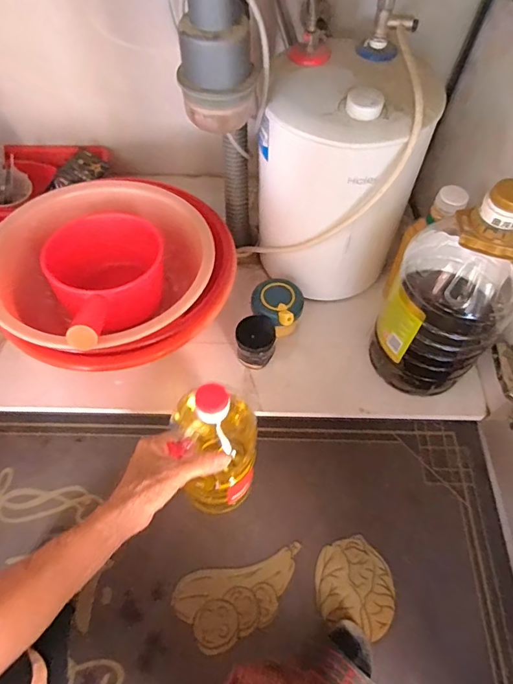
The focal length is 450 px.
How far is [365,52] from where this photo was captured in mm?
627

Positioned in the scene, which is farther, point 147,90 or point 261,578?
point 147,90

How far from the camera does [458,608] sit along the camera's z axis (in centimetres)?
64.6

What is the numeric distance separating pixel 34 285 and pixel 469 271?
63.1 centimetres

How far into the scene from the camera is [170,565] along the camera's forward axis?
0.681m

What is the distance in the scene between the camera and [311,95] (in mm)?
564

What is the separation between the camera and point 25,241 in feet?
2.304

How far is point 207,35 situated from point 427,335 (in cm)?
44.4

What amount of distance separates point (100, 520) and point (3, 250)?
0.474 metres

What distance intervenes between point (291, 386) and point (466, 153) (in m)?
0.458

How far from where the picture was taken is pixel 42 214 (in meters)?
0.713

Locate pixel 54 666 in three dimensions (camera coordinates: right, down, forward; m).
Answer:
(-0.257, 0.413, 0.575)

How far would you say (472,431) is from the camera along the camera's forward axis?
784 millimetres

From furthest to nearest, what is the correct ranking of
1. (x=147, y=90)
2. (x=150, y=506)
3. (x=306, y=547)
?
(x=147, y=90) > (x=306, y=547) > (x=150, y=506)

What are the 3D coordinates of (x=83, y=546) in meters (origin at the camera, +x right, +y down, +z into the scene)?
(-0.148, 0.175, 0.388)

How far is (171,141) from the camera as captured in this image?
3.305 feet

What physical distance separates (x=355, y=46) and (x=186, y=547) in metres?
0.774

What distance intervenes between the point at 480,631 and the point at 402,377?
36.4 cm

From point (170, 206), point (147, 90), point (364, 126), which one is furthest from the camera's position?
point (147, 90)

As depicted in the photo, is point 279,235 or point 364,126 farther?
point 279,235

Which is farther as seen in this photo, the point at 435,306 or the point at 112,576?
the point at 112,576

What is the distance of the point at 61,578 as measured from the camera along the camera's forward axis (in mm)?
372

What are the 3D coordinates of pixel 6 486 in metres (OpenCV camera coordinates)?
(-0.412, 0.237, 0.744)
